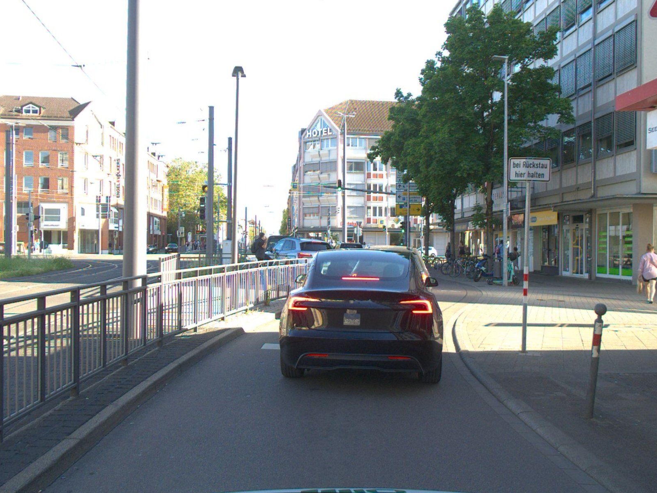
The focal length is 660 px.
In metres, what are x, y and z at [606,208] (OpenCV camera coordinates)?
(11.90, -1.56, 28.60)

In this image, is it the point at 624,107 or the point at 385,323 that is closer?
the point at 385,323

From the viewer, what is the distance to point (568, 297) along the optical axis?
783 inches

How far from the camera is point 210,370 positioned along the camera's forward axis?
7919 mm

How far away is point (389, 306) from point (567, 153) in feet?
93.7

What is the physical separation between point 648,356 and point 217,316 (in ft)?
21.9

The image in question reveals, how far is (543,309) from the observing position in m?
15.9

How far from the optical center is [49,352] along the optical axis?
5394mm

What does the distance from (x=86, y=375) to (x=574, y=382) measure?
5091mm

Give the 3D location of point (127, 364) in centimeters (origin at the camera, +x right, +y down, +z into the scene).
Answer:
(-225, 126, 741)

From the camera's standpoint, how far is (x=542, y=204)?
30.7m

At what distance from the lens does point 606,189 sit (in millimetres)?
28741

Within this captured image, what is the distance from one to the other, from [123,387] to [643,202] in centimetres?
2416

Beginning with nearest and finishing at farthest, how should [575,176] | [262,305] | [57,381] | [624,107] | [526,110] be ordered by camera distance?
[57,381]
[624,107]
[262,305]
[526,110]
[575,176]

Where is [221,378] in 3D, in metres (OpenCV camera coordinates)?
(-1.21, 1.42, 7.48)

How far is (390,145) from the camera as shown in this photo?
37.9 m

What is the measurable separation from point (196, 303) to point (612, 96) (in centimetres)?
2380

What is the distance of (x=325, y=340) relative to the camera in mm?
6865

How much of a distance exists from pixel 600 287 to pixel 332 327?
20.0m

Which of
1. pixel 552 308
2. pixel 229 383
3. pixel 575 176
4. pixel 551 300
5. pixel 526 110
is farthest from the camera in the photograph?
pixel 575 176

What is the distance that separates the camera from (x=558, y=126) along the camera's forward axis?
33534mm

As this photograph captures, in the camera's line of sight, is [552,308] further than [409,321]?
Yes

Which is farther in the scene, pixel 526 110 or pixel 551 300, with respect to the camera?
pixel 526 110
